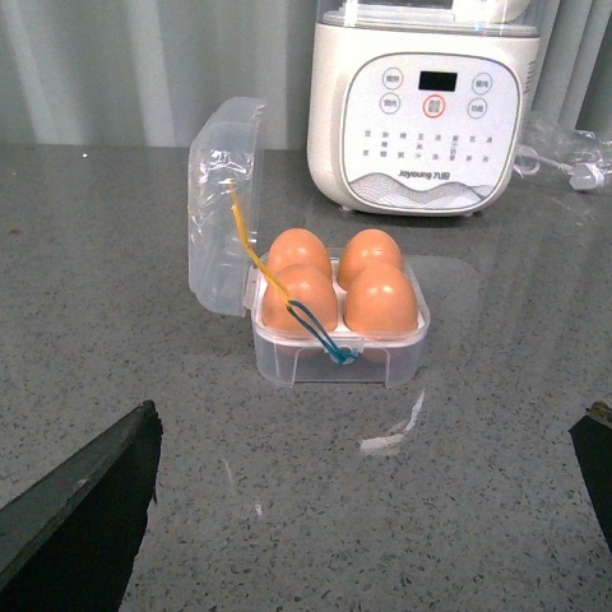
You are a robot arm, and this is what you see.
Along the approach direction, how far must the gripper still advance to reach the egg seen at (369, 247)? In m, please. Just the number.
0.216

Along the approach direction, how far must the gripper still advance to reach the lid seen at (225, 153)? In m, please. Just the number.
0.152

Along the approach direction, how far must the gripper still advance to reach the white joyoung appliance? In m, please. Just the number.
0.377

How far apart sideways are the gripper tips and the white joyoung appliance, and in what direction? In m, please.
right by 0.074

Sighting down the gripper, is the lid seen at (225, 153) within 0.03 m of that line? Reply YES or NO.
NO

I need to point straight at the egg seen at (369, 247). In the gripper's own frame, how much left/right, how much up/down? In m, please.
right by 0.021 / down by 0.053

